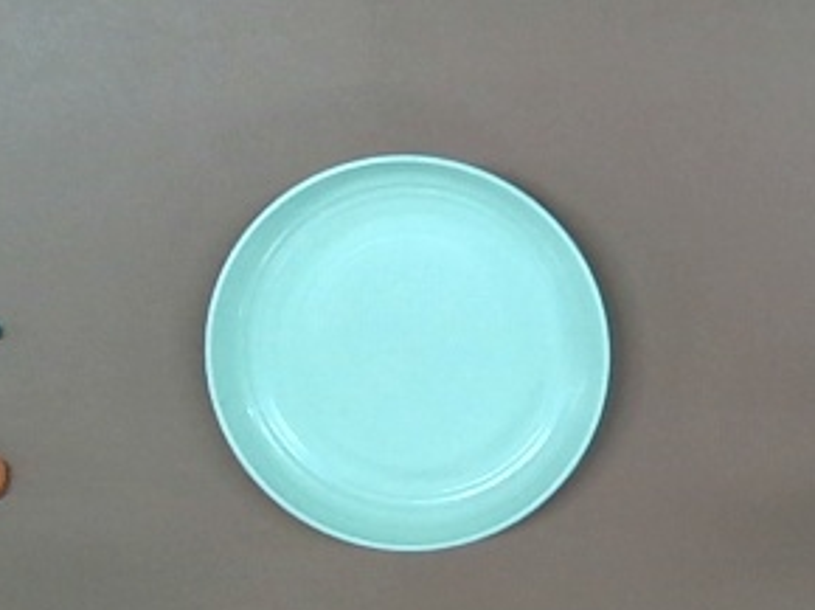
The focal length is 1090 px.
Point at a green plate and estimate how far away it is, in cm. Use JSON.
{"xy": [408, 358], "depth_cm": 55.7}
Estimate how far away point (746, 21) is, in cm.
53.7
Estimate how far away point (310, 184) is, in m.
0.52
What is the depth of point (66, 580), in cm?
58.0
